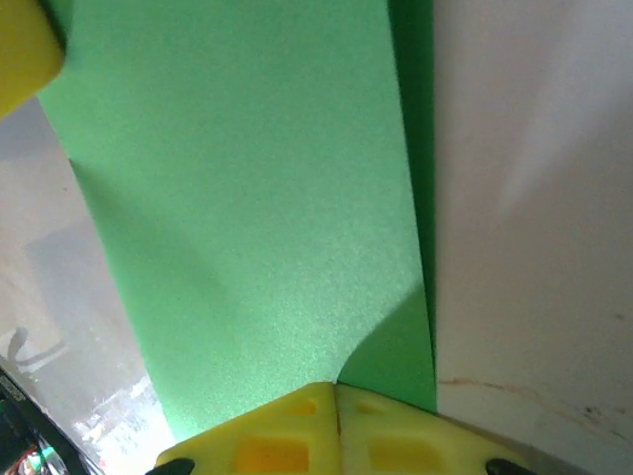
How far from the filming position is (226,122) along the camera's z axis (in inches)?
2.96

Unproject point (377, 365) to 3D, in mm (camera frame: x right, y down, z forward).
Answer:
(10, 21, 79)

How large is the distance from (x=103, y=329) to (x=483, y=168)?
0.160 metres

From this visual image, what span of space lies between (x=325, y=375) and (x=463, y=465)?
33 mm

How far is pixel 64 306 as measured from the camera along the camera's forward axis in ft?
0.641

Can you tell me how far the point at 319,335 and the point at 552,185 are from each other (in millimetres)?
49

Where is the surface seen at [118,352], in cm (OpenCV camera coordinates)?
(-7.1, 4.1, 17.2)

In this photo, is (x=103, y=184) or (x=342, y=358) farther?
(x=103, y=184)

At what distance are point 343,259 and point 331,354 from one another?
0.022m

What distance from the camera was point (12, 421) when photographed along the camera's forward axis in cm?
40.4

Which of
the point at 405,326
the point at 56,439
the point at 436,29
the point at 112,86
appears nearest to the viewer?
the point at 436,29

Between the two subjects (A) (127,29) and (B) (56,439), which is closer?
(A) (127,29)

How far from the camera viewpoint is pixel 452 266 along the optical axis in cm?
6.1

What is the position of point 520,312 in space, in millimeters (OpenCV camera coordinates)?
(25, 9, 57)

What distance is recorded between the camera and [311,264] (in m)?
0.077

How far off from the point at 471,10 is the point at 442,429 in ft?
0.188

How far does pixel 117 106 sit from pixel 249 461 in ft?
0.227

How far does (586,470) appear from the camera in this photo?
2.41 inches

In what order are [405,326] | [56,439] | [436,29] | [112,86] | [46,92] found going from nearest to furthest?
[436,29] < [405,326] < [112,86] < [46,92] < [56,439]

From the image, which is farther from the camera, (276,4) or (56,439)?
(56,439)

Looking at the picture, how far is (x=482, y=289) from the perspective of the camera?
2.34 inches

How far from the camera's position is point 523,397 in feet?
0.205

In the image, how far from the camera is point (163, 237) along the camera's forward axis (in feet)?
0.349
